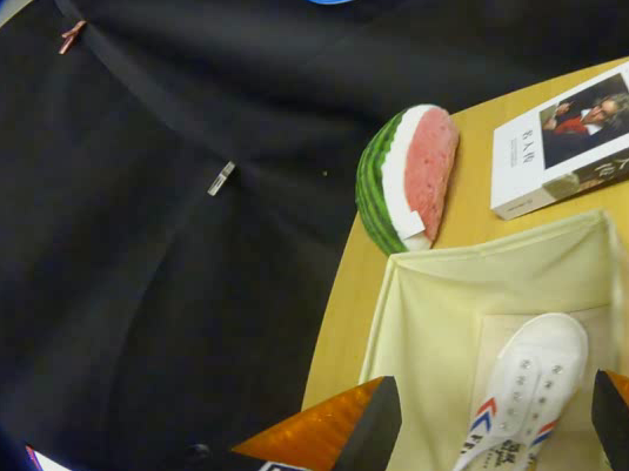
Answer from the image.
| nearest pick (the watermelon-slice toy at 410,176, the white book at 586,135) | the white book |
